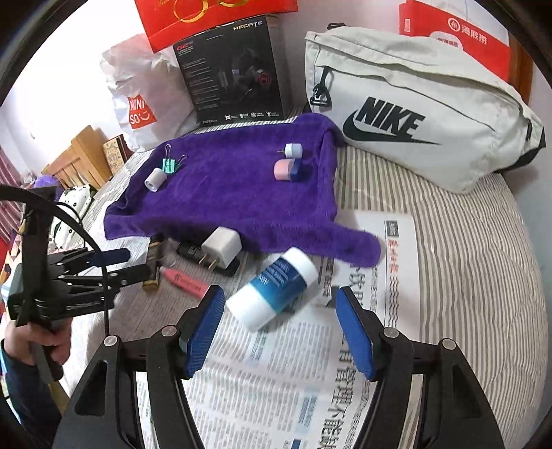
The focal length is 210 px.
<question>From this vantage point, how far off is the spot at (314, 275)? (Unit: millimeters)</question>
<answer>It's roughly 173 mm from the lens.</answer>
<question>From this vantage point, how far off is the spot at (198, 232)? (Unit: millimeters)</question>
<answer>It's roughly 219 mm from the lens.</answer>
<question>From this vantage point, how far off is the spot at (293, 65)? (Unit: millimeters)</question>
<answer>It's roughly 355 mm from the lens.</answer>
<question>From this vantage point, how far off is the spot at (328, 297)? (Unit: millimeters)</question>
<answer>It's roughly 181 mm from the lens.</answer>
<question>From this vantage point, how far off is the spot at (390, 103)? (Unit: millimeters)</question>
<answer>It's roughly 208 mm from the lens.</answer>
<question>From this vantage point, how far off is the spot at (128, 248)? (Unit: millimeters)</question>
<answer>It's roughly 259 mm from the lens.</answer>
